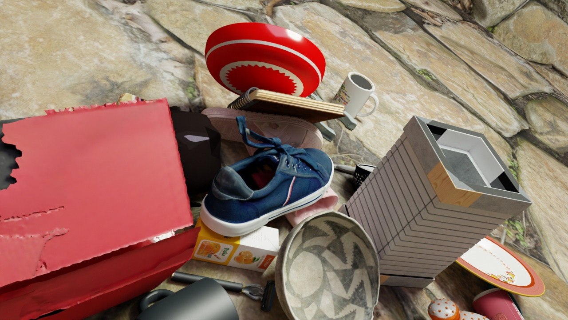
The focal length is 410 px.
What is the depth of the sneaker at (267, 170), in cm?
62.4
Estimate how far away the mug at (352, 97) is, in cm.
101.0
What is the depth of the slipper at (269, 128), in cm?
74.3
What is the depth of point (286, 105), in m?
0.741
